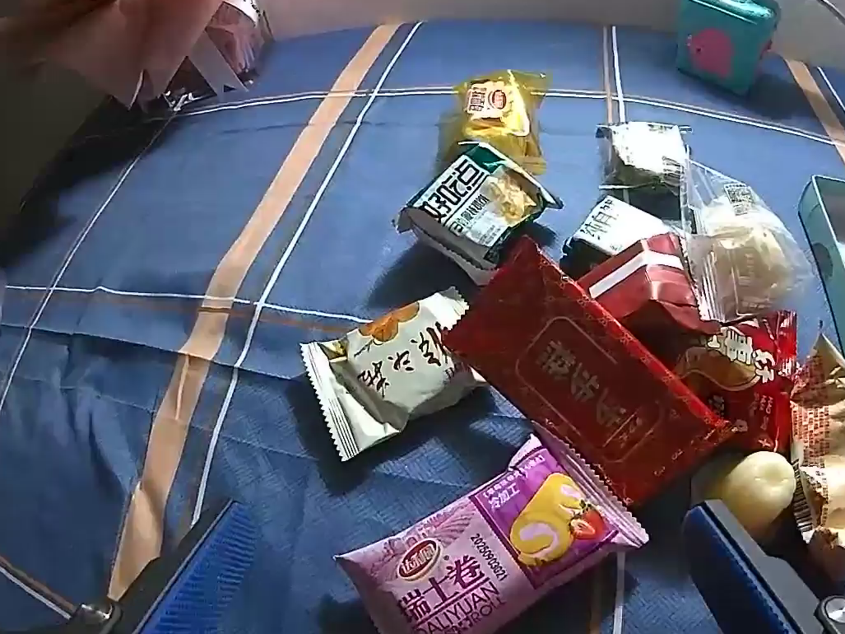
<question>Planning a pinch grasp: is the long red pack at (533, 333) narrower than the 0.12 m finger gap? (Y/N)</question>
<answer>Y</answer>
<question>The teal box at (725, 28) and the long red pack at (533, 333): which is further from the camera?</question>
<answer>the teal box</answer>
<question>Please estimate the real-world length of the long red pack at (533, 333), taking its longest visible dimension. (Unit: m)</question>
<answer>0.116 m</answer>
